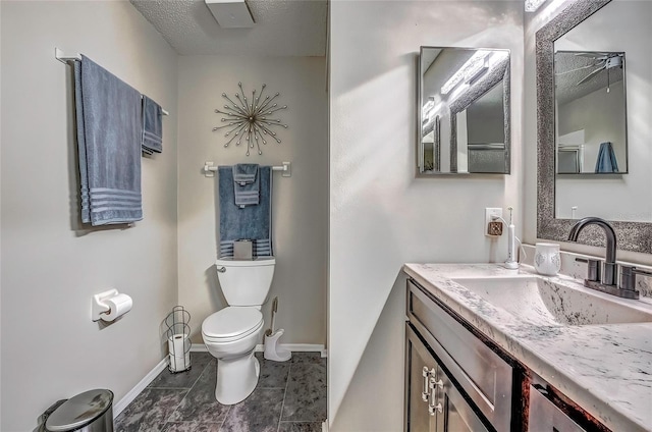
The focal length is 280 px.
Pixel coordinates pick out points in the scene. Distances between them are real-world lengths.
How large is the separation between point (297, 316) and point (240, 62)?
2.10 m

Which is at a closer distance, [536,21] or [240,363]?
[536,21]

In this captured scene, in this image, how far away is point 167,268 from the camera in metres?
2.12

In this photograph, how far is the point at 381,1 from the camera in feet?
4.27

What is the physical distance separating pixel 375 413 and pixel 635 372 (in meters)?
1.13

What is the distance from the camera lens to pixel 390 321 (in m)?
1.33

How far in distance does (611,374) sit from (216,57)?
107 inches

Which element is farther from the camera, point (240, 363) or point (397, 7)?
point (240, 363)

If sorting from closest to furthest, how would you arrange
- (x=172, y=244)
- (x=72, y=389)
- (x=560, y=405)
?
(x=560, y=405)
(x=72, y=389)
(x=172, y=244)

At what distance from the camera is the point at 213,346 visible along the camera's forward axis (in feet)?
5.24

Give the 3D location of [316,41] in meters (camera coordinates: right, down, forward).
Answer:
(-0.07, -1.28, 2.08)

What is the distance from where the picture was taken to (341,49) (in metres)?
1.30

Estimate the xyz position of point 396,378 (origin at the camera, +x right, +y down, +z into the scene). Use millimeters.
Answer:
(332, 761, 1326)

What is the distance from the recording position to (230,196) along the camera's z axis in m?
2.21

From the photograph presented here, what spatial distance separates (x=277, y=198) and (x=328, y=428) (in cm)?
155

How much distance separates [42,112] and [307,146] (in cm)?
152

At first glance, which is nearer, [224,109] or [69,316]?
[69,316]

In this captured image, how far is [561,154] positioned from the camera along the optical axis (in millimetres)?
1169

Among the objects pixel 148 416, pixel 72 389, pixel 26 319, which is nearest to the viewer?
pixel 26 319

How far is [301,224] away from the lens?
2.31m

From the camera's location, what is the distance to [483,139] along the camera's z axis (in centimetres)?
132

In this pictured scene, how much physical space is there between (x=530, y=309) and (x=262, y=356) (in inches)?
74.2

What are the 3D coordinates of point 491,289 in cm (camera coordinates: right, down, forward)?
(63, 28, 108)
